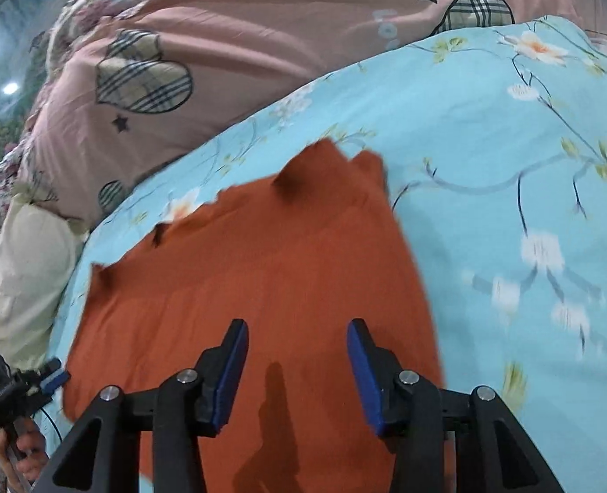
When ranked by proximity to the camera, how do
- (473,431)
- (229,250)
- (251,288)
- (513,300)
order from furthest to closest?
(229,250)
(251,288)
(513,300)
(473,431)

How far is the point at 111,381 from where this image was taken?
0.695 feet

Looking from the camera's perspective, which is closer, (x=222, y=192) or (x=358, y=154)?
(x=358, y=154)

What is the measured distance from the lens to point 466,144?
177 mm

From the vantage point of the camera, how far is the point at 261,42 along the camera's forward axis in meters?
0.313

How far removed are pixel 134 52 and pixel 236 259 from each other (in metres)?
0.407

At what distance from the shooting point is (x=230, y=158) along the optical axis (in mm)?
382

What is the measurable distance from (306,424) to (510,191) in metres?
0.191

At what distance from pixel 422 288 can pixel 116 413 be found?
14.6 cm

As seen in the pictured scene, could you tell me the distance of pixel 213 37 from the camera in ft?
0.990

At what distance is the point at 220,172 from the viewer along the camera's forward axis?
0.374m

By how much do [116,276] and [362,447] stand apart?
34.5 cm

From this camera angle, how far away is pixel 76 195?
50.1 centimetres

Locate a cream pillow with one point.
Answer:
(13, 275)

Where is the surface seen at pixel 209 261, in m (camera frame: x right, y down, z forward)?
(-0.084, 0.013, 0.229)

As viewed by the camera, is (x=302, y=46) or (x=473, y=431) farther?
(x=302, y=46)

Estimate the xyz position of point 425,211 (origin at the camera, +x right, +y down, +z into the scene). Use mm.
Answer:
(84, -25, 172)

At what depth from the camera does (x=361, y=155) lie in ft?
0.692
